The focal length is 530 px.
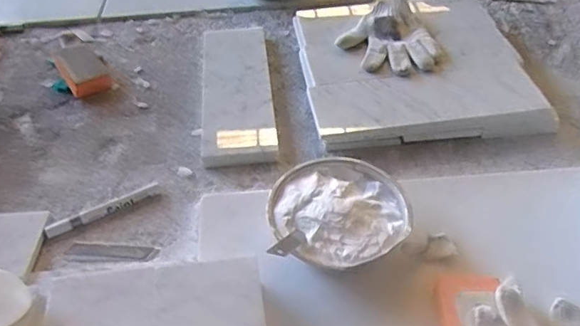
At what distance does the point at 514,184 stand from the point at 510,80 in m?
0.158

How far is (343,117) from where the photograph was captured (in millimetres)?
688

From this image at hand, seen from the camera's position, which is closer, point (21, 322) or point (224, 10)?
point (21, 322)

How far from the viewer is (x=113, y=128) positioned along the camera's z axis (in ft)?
2.420

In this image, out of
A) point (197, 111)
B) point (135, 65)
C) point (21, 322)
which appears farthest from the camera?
point (135, 65)

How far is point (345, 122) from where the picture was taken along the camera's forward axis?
0.683 meters

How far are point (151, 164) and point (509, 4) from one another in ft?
2.178

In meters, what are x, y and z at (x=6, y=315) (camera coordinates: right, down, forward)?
(-0.255, 0.138, 0.464)

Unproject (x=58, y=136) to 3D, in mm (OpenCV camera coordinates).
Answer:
(-332, -38, 734)

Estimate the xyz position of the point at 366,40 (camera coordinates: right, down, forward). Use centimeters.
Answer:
(11.3, -18.1, 78.4)

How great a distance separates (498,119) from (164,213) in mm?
442

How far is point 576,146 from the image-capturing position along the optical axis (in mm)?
696

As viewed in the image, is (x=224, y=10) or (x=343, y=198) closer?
(x=343, y=198)

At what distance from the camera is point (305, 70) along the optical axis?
0.770 meters

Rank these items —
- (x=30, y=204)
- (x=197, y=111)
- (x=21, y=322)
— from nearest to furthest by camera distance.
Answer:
(x=21, y=322)
(x=30, y=204)
(x=197, y=111)

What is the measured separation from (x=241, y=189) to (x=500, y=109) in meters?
0.349

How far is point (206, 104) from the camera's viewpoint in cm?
73.9

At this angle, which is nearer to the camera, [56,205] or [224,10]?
[56,205]

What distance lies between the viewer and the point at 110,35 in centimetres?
88.9

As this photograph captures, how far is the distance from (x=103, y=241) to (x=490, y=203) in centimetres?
45.2

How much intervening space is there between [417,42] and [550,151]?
232 millimetres

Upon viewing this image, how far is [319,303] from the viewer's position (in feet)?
1.745

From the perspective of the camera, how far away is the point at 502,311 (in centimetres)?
48.3
